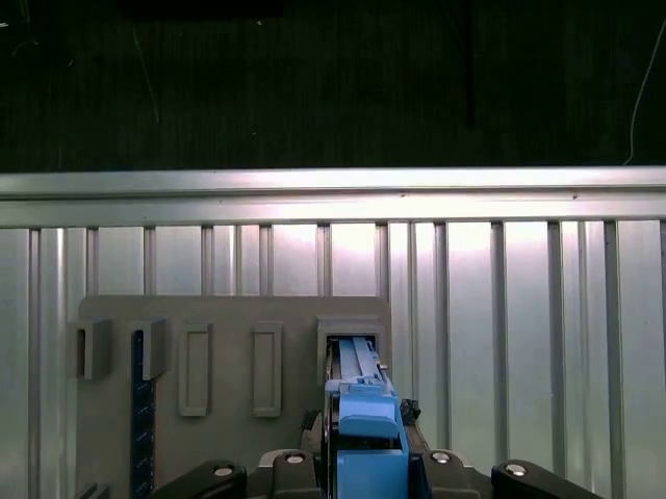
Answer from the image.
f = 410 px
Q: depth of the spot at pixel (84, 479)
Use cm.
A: 26.8
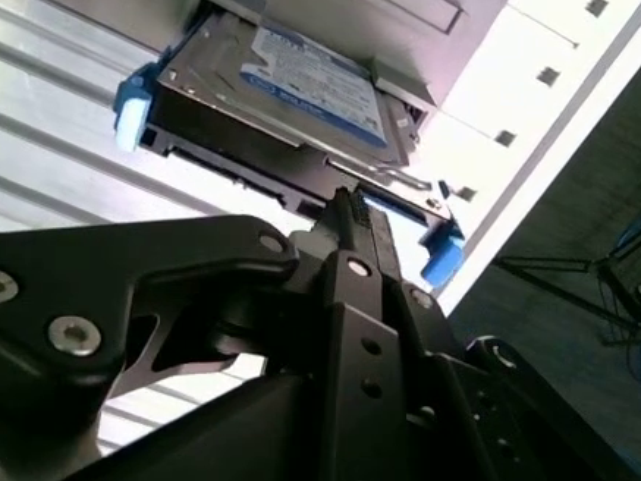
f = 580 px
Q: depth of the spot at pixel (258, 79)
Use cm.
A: 20.4
